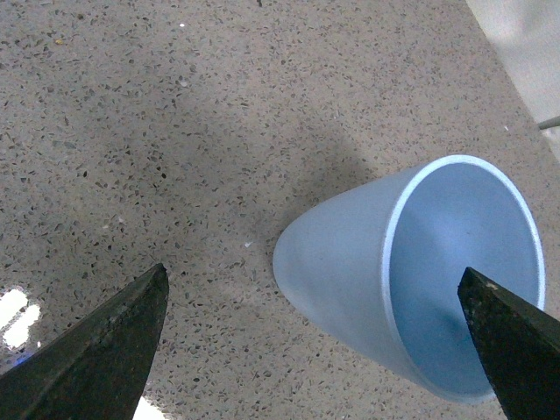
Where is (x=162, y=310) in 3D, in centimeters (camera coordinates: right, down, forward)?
(-3.3, 2.9, 9.8)

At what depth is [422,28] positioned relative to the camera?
27.7 centimetres

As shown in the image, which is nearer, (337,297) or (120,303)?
(120,303)

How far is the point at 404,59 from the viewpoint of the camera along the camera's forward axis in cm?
26.3

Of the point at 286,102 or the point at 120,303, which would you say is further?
the point at 286,102

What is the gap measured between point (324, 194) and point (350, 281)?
0.361 ft

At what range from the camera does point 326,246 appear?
12.9 cm

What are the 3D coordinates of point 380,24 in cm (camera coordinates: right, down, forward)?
(7.4, -13.6, 25.7)

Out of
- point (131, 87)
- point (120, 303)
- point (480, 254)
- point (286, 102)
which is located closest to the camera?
point (120, 303)

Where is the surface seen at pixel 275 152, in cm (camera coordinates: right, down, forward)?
(-0.3, -3.4, 20.5)

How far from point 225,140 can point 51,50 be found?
89 mm

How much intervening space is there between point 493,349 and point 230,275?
12.6 centimetres

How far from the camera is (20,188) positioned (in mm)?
148

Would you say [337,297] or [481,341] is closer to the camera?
[481,341]

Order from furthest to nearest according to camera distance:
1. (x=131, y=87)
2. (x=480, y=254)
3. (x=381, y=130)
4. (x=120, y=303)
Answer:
1. (x=381, y=130)
2. (x=131, y=87)
3. (x=480, y=254)
4. (x=120, y=303)

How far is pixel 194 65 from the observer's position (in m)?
0.189

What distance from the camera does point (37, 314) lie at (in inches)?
5.73

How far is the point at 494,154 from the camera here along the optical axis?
299 millimetres

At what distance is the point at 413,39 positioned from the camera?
0.886 ft

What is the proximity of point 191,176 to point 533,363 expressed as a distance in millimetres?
155

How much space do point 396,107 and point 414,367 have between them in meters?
0.202

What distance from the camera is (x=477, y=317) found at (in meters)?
0.093

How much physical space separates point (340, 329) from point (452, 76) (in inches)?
9.85
